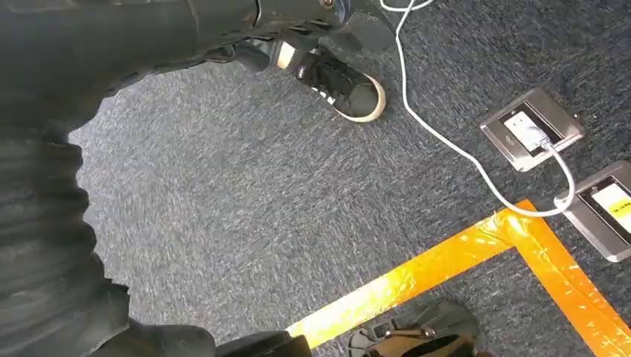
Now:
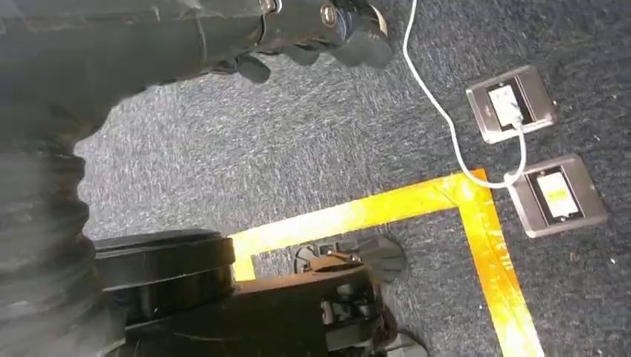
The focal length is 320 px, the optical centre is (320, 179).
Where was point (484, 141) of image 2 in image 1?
[517, 171]
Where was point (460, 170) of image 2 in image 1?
[502, 206]
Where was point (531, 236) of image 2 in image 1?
[614, 260]
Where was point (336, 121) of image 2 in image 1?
[357, 188]
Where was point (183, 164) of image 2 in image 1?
[206, 269]
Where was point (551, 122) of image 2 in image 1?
[580, 135]
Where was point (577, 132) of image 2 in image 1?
[614, 138]
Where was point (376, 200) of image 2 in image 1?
[422, 260]
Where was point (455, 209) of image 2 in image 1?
[513, 250]
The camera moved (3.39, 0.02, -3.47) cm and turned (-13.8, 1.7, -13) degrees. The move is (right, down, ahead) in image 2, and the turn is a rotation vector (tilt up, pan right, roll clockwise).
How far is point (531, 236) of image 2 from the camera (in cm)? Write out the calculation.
Same point in image 1: (614, 260)
Lens distortion: small
Without the rotation = (614, 260) rotated by (13.8, -1.7, 13) degrees = (567, 238)
Disparity in x = 567 - 531 = 36 px
Pixels from centre = 567 - 320 = 247 px
Depth = (focal length × move right - pixels from centre × move ahead) / disparity = (320 × 3.39 - 247 × (-3.47)) / 36 = (1084.8 - (-857.09)) / 36 = 1941.89 / 36 = 53.9 cm
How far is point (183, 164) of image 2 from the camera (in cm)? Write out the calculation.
Same point in image 1: (206, 269)
Lens distortion: small
Without the rotation = (206, 269) rotated by (13.8, -1.7, 13) degrees = (190, 163)
Disparity in x = 190 - 183 = 7 px, too small to triangulate
Depth by eye ≈ 88.9 cm
